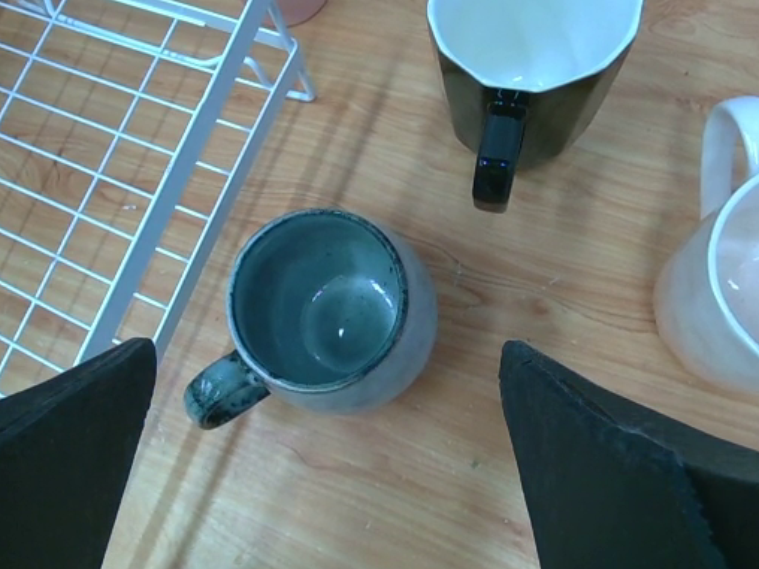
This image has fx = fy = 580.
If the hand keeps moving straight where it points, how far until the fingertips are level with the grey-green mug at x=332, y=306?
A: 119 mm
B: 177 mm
A
